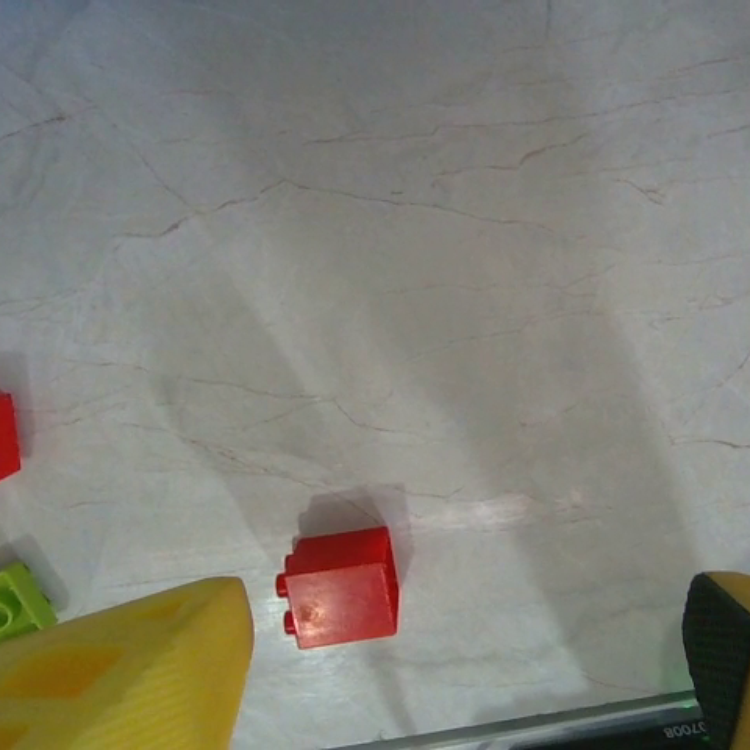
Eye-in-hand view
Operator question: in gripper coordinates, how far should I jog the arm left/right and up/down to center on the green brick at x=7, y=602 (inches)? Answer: Go 7.2 in left and 4.6 in down.
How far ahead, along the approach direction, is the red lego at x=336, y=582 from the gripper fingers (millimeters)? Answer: About 105 mm, forward only.
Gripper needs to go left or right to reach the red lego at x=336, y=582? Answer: Easy: left.
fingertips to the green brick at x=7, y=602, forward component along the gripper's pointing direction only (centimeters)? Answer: It's 11.1 cm.
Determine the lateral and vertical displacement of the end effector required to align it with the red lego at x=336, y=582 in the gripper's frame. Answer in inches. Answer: It's 1.9 in left and 3.9 in down.
